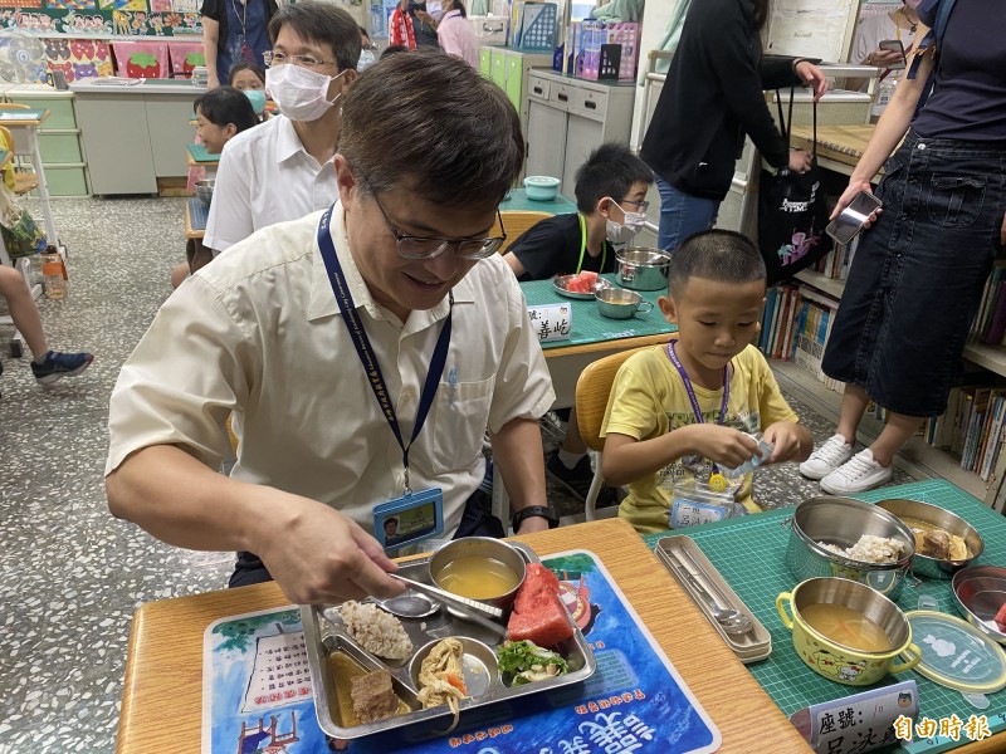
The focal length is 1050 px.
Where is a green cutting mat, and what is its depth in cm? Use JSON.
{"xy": [594, 318], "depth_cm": 217.8}
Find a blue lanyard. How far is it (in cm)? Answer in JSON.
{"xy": [369, 351], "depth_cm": 134.5}
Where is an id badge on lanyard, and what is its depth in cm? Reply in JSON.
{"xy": [411, 504], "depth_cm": 141.0}
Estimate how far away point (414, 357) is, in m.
1.397
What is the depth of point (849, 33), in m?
3.187
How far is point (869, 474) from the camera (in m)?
2.580
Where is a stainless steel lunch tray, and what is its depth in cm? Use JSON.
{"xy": [399, 670], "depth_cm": 112.9}
